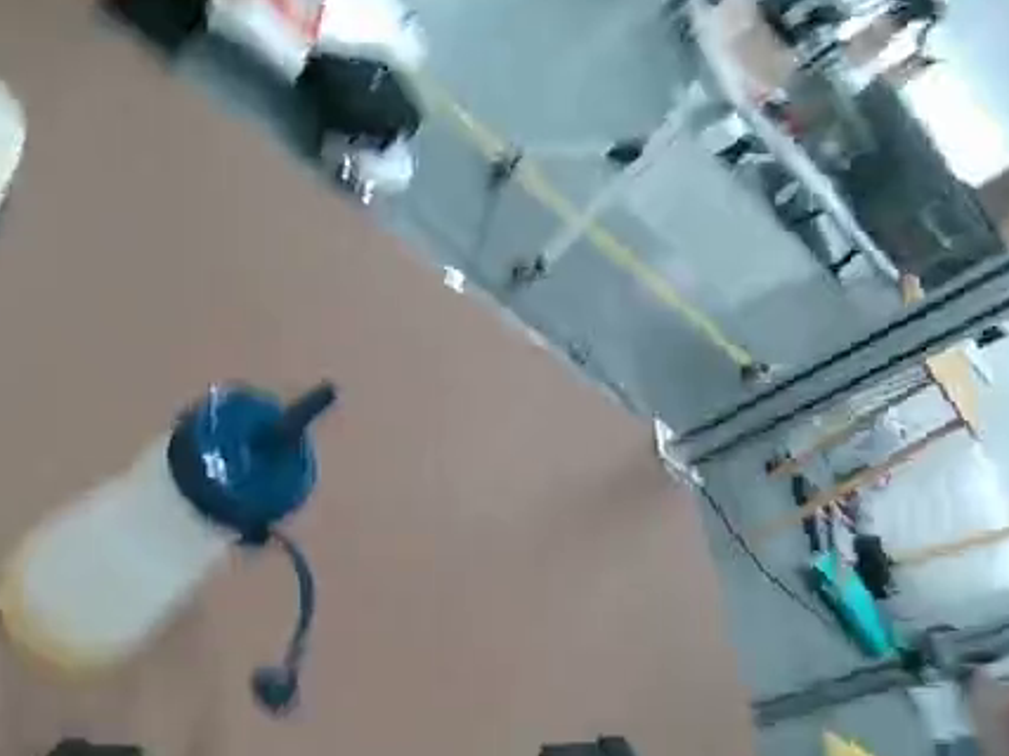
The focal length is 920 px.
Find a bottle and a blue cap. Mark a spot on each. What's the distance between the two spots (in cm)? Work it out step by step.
Bottle: pixel (116, 563), depth ≈ 35.8 cm
Blue cap: pixel (242, 459), depth ≈ 31.9 cm
Offset in the image plane ≈ 6.9 cm
Depth offset = 35.8 - 31.9 = 3.9 cm
Distance = √(offset in the image plane² + depth offset²) = √(6.9² + 3.9²) = 7.9 cm
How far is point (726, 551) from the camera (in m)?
2.771
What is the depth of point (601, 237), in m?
3.309
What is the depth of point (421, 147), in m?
2.680
